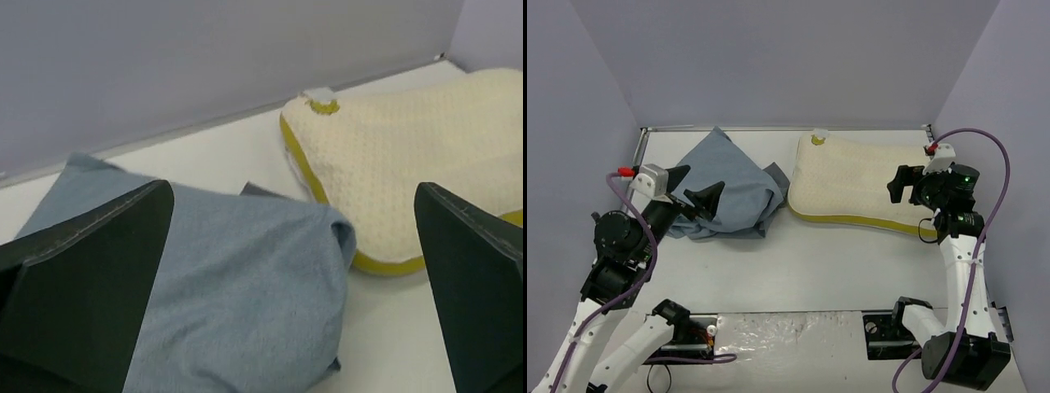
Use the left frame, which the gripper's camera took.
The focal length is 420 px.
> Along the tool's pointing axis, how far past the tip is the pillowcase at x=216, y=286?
about 9.1 cm
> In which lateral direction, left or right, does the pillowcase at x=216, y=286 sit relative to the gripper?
left
